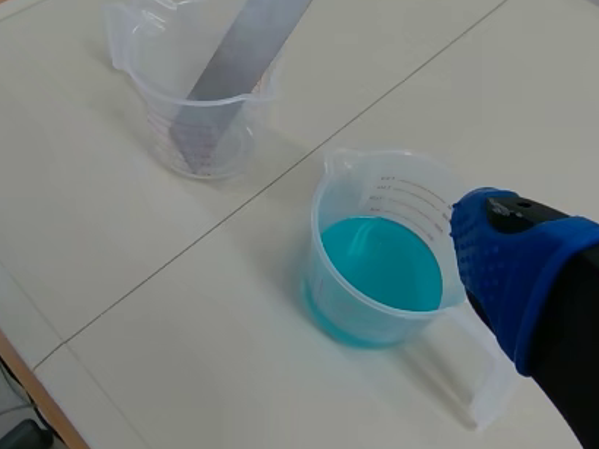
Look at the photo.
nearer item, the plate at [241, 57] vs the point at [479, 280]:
The point at [479, 280]
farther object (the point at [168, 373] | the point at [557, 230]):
The point at [168, 373]
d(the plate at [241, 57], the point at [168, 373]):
0.191 m
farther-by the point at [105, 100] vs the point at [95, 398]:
0.103 m
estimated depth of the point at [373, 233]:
0.344 m
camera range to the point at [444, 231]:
0.323 m
